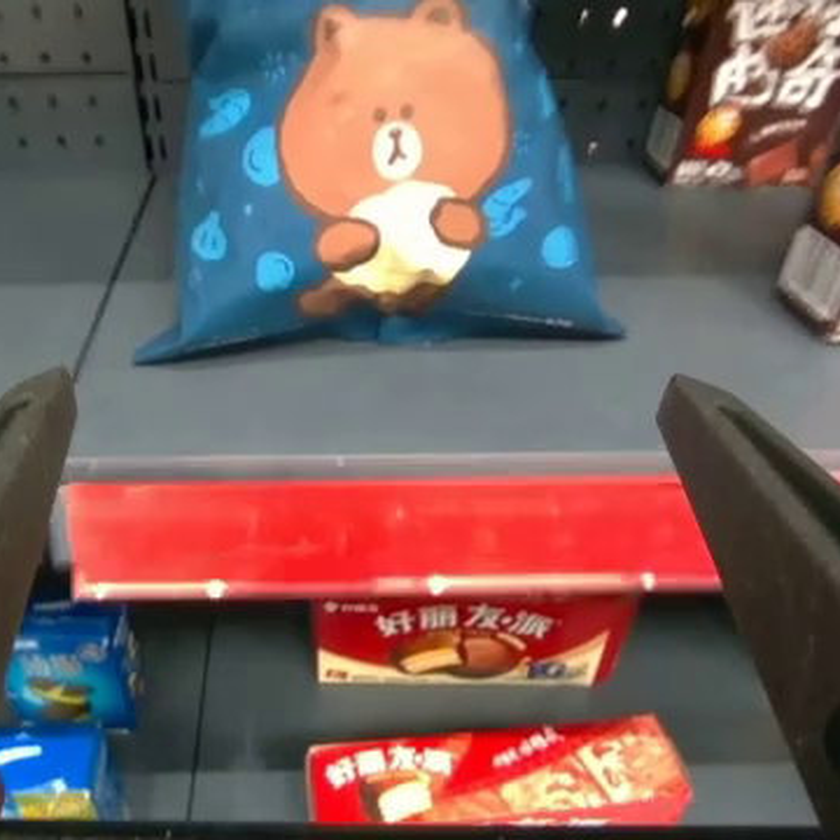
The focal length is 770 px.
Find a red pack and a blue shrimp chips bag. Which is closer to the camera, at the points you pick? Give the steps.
Red pack: at (589, 773), depth ≈ 48.4 cm
Blue shrimp chips bag: at (381, 225), depth ≈ 27.2 cm
Depths: 27.2 < 48.4
Closer: blue shrimp chips bag
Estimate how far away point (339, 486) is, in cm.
27.0
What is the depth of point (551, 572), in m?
0.28
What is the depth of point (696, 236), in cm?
41.1
